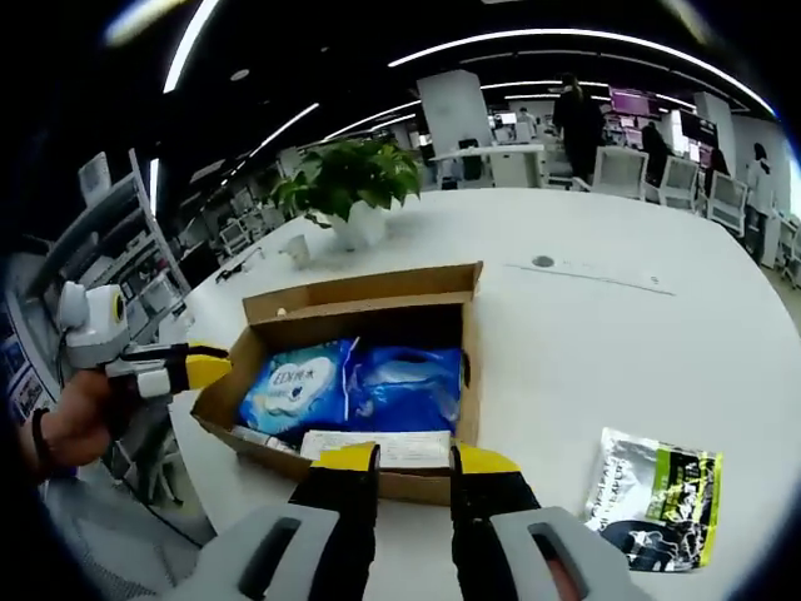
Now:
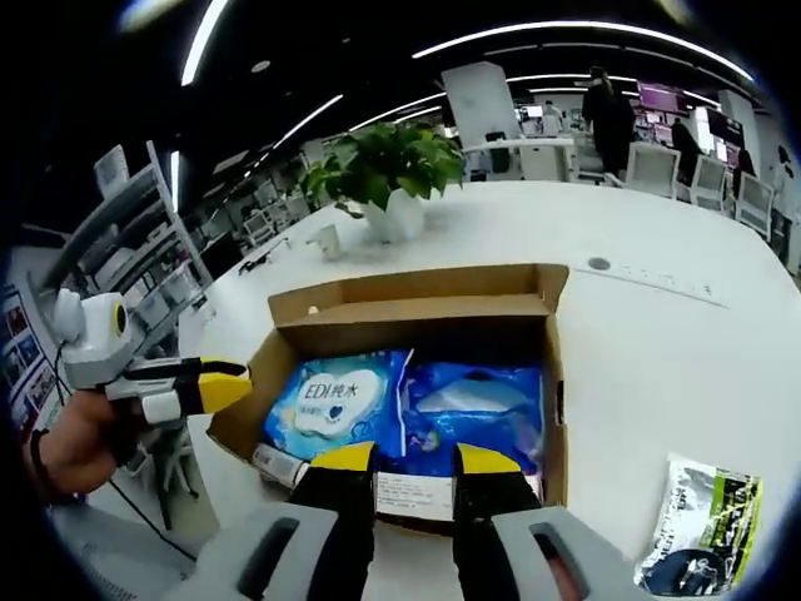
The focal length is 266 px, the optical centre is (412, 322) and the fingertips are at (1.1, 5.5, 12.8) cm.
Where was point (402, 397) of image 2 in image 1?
[350, 377]
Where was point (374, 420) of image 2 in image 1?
[327, 395]
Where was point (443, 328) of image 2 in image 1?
[384, 319]
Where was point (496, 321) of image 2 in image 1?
[422, 310]
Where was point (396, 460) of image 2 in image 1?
[339, 425]
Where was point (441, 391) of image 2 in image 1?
[378, 369]
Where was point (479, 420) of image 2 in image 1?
[405, 389]
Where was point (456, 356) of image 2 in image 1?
[394, 341]
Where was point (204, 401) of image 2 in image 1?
[190, 378]
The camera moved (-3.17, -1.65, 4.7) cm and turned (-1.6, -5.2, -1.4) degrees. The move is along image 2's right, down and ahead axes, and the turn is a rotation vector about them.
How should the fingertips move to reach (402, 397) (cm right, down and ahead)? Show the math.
Same point in image 1: (350, 377)
Lens distortion: small
With the camera's turn undone = (350, 377) rotated by (1.6, 5.2, 1.4) degrees = (374, 367)
Shift in y = 367 - 397 = -30 px
Pixels from centre = 367 - 322 = 45 px
Depth = (focal length · move down - pixels from centre · move ahead) / shift = (266 · (-1.65) - 45 · 4.7) / (-30) = (-438.9 - 211.5) / (-30) = -650.4 / (-30) = 21.7 cm
Right of the camera ≈ -0.8 cm
Down from the camera ≈ 6.3 cm
Offset = (right, down, depth) - fingertips = (-0.8, 6.3, 21.7) - (1.1, 5.5, 12.8) = (-1.9, 0.8, 8.9) cm
Would the fingertips close on that exact spot? no
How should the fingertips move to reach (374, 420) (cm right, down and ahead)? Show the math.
Same point in image 1: (327, 395)
Lens distortion: small
With the camera's turn undone = (327, 395) rotated by (1.6, 5.2, 1.4) degrees = (352, 384)
Shift in y = 384 - 420 = -36 px
Pixels from centre = 384 - 322 = 62 px
Depth = (focal length · move down - pixels from centre · move ahead) / shift = (266 · (-1.65) - 62 · 4.7) / (-36) = (-438.9 - 291.4) / (-36) = -730.3 / (-36) = 20.3 cm
Right of the camera ≈ -3.0 cm
Down from the camera ≈ 7.9 cm
Offset = (right, down, depth) - fingertips = (-3.0, 7.9, 20.3) - (1.1, 5.5, 12.8) = (-4.1, 2.4, 7.5) cm
Would the fingertips close on that exact spot? no
